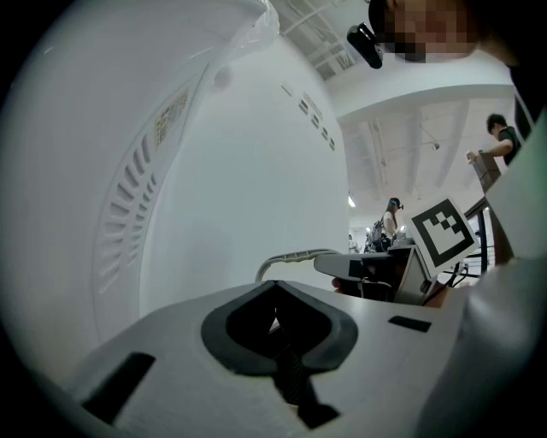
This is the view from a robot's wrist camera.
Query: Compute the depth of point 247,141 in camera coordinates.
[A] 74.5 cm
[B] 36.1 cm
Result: [B]
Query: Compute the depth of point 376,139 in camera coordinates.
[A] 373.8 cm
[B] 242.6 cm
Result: [B]
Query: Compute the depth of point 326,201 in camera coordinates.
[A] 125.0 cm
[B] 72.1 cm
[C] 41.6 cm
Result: [B]
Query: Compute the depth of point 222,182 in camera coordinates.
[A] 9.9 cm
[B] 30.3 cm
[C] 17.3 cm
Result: [B]
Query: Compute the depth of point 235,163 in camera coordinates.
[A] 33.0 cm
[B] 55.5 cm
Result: [A]
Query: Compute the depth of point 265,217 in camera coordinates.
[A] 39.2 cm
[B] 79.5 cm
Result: [A]
